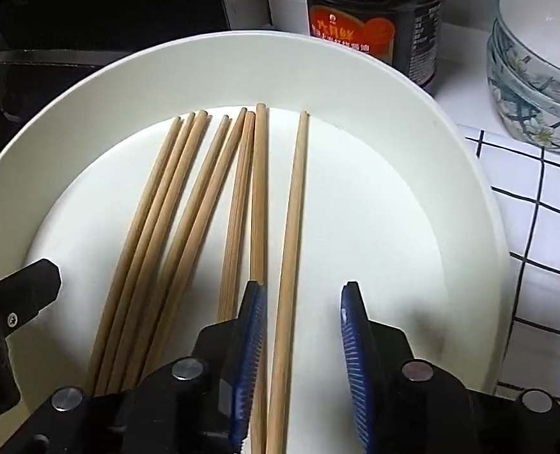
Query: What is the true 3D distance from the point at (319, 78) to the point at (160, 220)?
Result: 12.7 centimetres
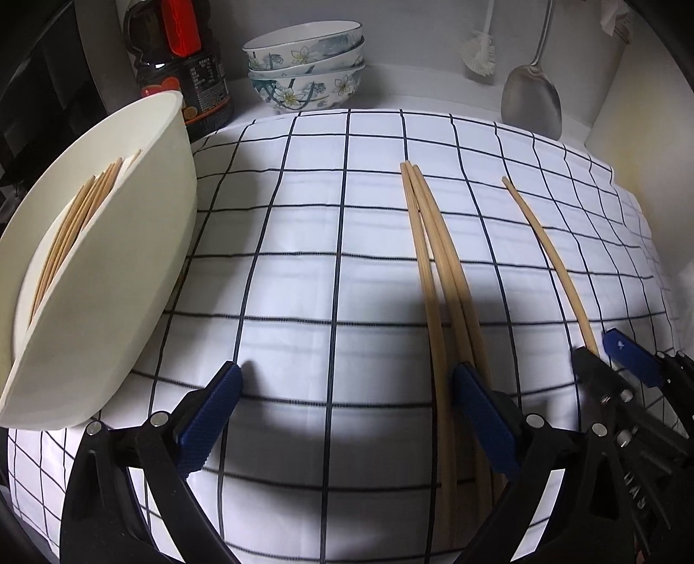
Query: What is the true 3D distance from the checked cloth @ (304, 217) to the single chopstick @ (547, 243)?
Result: 17.1 centimetres
